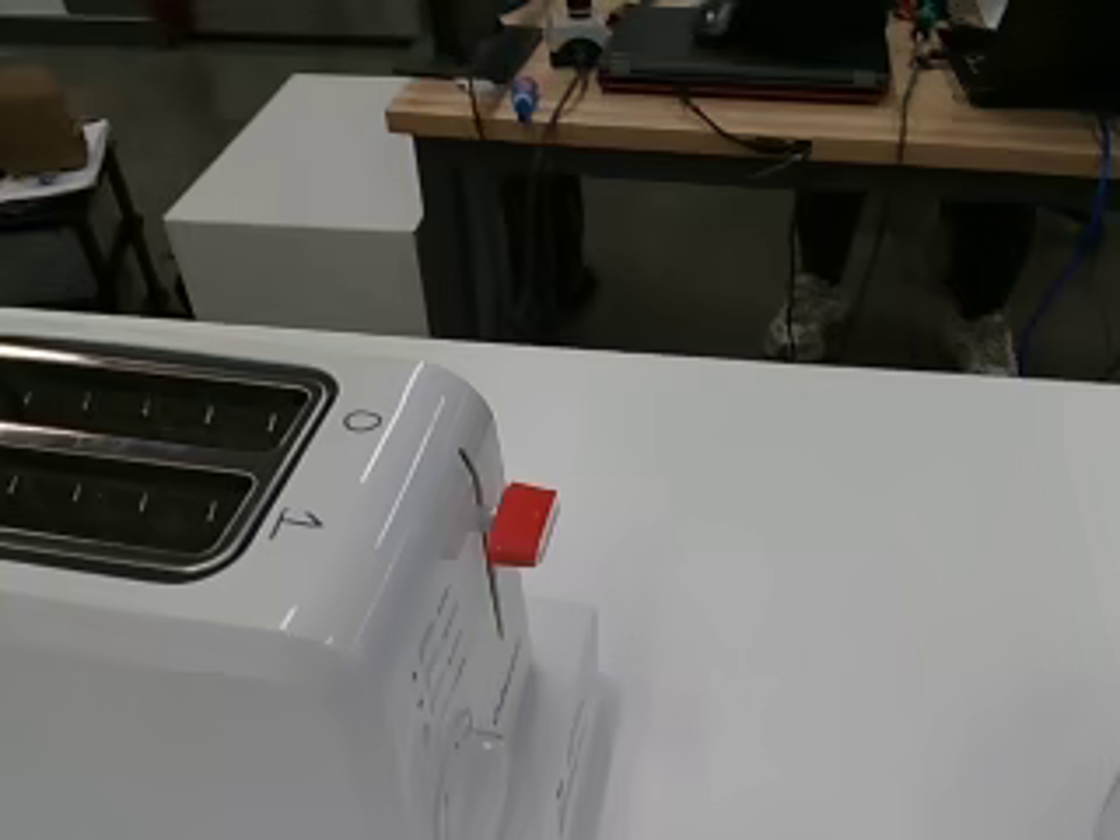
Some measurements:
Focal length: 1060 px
Q: Horizontally in the camera view, the space between the lever at x=523, y=523 and the toaster at x=229, y=579 lies on which side of the toaster at x=229, y=579, right or left?
A: right
Q: If I tell you to grab whichever is farther left in the image, which do you take, the lever at x=523, y=523 or the toaster at x=229, y=579?
A: the toaster
